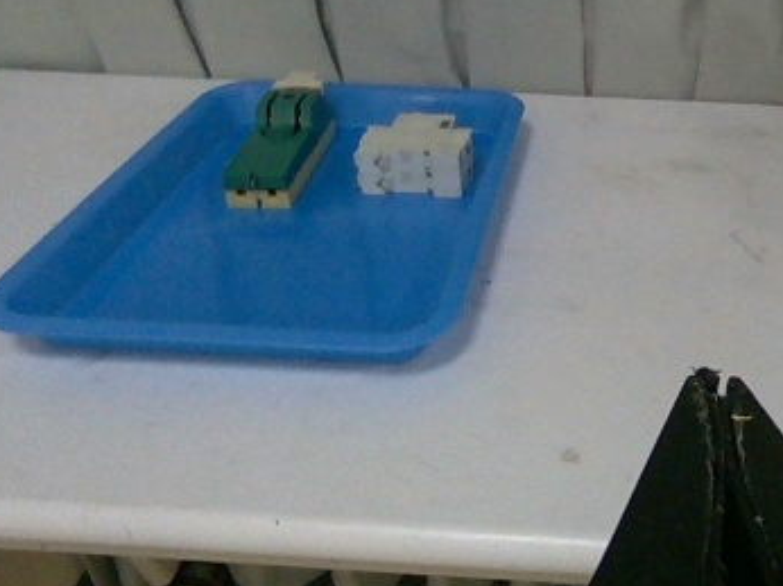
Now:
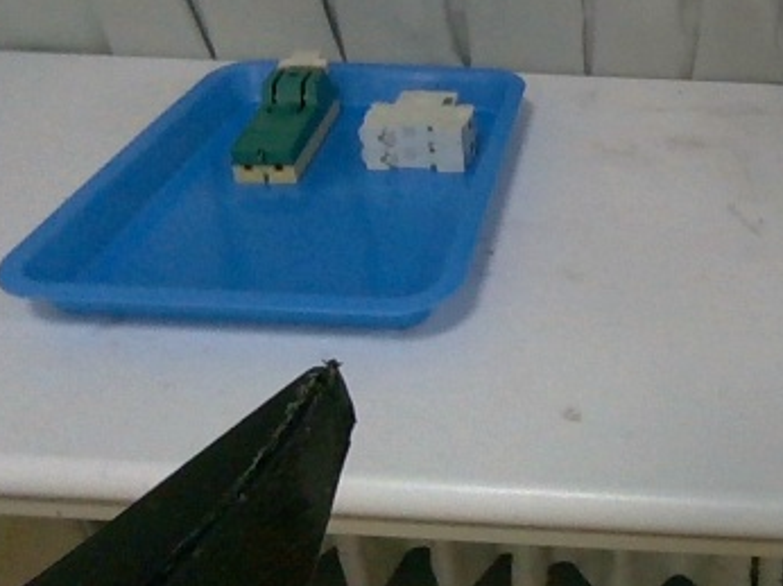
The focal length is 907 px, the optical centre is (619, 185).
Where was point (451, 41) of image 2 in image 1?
[450, 61]
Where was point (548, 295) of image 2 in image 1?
[546, 327]
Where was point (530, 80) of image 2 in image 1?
[529, 101]
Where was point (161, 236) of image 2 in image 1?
[151, 264]
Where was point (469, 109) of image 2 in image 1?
[467, 133]
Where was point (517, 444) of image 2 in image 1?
[513, 487]
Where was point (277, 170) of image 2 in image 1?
[270, 195]
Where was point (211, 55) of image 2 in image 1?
[206, 74]
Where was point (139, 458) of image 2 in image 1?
[120, 501]
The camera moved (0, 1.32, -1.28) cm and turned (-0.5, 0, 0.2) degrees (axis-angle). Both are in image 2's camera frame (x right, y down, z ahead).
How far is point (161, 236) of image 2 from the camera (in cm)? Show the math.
In image 1: (151, 264)
Lens distortion: small
With the camera's turn undone = (151, 264) rotated by (0.5, 0, -0.2) degrees = (152, 258)
Shift in y = 258 - 236 = 22 px
Pixels from centre = 258 - 185 = 73 px
Depth = (focal length * move down - pixels from centre * move ahead) / shift = (907 * 1.32 - 73 * (-1.28)) / 22 = (1197.24 - (-93.44)) / 22 = 1290.68 / 22 = 58.7 cm
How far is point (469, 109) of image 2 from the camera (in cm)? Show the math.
In image 1: (467, 133)
Lens distortion: small
With the camera's turn undone = (467, 133) rotated by (0.5, 0, -0.2) degrees = (467, 126)
Shift in y = 126 - 109 = 17 px
Pixels from centre = 126 - 185 = -59 px
Depth = (focal length * move down - pixels from centre * move ahead) / shift = (907 * 1.32 - (-59) * (-1.28)) / 17 = (1197.24 - 75.52) / 17 = 1121.72 / 17 = 66.0 cm
